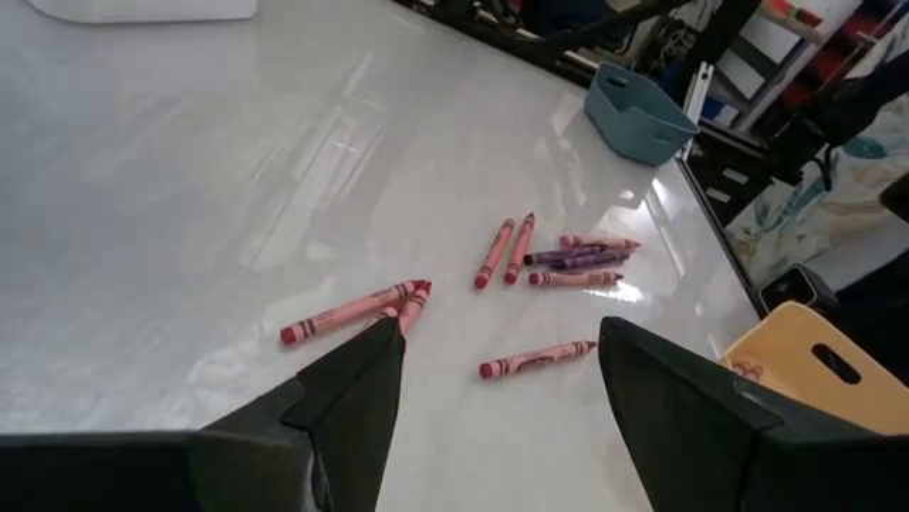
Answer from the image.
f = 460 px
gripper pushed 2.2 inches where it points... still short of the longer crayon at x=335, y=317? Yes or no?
Yes
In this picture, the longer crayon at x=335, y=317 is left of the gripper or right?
Left!
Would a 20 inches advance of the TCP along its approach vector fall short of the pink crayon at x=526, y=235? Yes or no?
No
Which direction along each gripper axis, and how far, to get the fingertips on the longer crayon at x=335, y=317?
Move the gripper 3.0 inches left, 2.3 inches down and 4.9 inches forward.
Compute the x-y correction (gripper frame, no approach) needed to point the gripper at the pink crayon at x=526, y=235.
The sideways and vertical offset from the gripper's axis to the pink crayon at x=526, y=235 is 1.7 inches right and 2.1 inches down.
